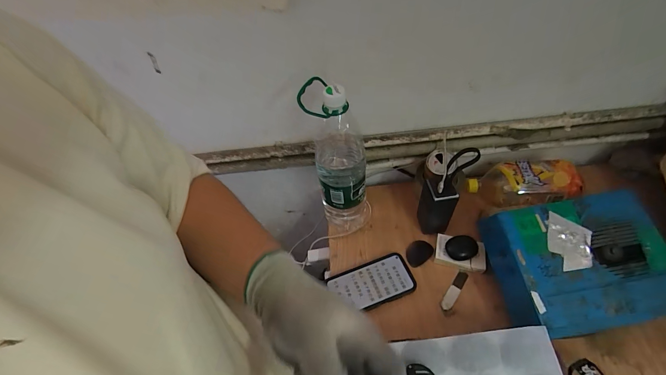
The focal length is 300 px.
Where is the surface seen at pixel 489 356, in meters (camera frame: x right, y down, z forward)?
(0.206, 0.221, 0.391)

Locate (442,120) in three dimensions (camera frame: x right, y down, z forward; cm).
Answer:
(24.9, -15.2, 67.6)

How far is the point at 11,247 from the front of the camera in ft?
0.48

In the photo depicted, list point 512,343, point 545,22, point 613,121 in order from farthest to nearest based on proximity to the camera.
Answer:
point 613,121 > point 545,22 > point 512,343

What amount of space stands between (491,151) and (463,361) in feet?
1.47

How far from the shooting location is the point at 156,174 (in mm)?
284

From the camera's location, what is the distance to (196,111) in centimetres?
53.6

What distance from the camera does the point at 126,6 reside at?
40.7cm

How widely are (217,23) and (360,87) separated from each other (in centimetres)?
26.4

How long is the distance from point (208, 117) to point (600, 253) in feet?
2.31

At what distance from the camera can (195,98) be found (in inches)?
20.21

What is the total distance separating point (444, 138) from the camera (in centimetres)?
59.5

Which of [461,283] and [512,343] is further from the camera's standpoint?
[461,283]

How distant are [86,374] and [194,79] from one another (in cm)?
42.9

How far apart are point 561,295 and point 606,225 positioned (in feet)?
0.50

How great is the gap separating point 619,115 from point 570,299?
1.376 feet

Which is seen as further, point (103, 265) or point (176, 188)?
point (176, 188)

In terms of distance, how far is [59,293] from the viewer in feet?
0.51

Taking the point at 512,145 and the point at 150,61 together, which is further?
the point at 512,145

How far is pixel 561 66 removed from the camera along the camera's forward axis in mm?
540

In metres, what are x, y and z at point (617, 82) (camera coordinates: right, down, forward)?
(0.556, -0.206, 0.582)

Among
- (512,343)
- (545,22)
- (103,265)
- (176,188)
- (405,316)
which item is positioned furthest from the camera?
(405,316)

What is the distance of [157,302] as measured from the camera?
203 mm
